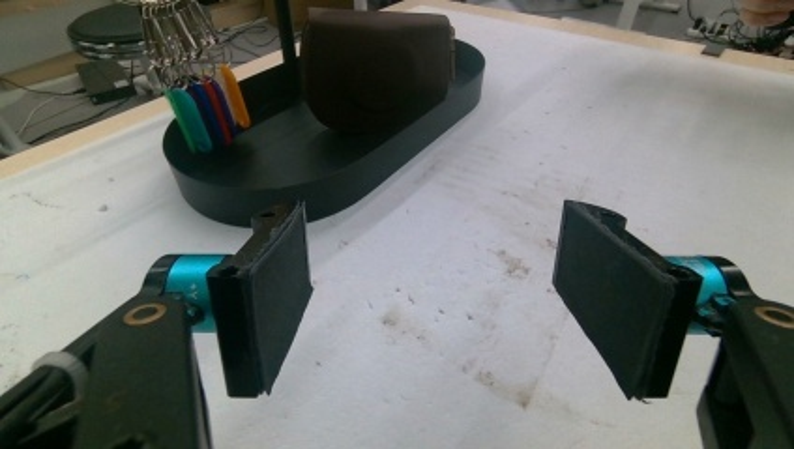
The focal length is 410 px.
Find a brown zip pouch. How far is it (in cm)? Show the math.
Position in the image: (375, 55)
Edges: (302, 71), (454, 71)
Apparent size = 454 - 302 = 152 px
Physical size: about 11.5 cm
Distance = focal length * physical size / apparent size = 410 * 11.5 / 152 = 31.0 cm
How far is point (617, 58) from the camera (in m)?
0.45
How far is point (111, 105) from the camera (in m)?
1.73
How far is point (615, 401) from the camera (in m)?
0.17
